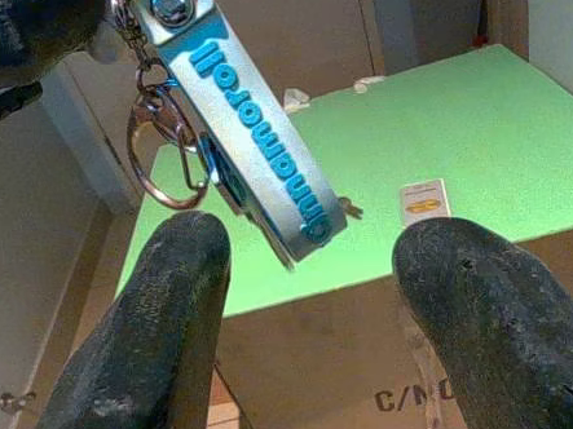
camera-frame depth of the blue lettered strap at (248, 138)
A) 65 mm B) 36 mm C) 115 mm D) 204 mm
C)
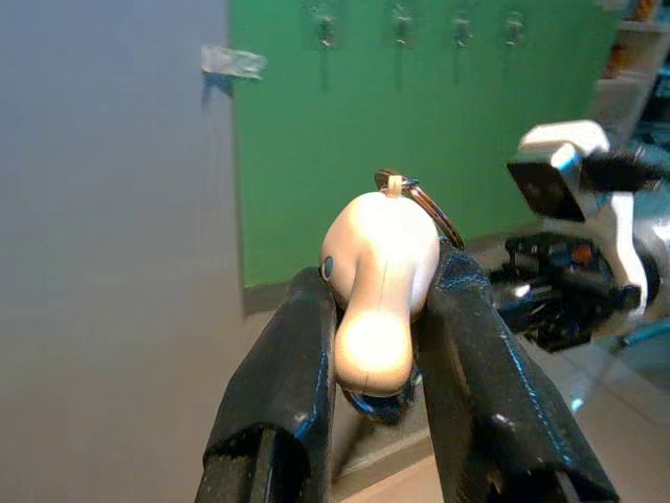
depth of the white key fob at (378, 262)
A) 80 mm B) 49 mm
A)
